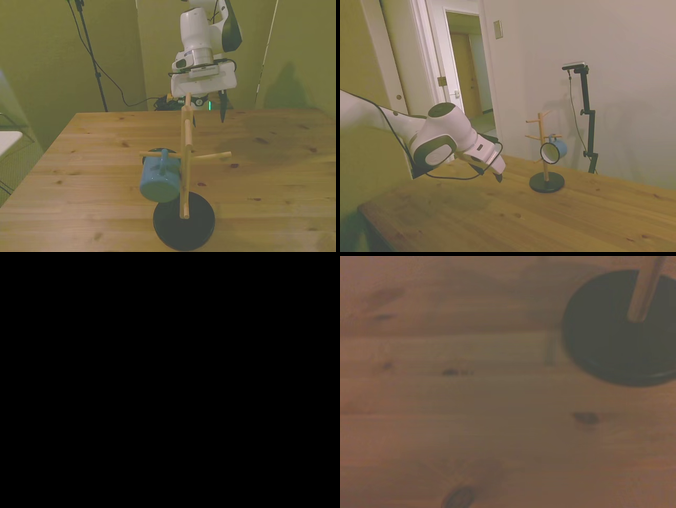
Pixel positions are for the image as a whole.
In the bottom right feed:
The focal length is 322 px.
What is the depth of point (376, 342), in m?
0.400
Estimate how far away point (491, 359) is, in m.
0.368
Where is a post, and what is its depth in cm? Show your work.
Pixel: (647, 287)
Endpoints: (635, 284), (655, 291)
Size in pixels = sqrt((655 - 635)^2 + (291 - 284)^2) = 21 px
True size ≈ 2.0 cm
Distance = focal length * true size / size in pixels = 322 * 2.0 / 21 = 30.7 cm
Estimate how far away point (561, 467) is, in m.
0.293
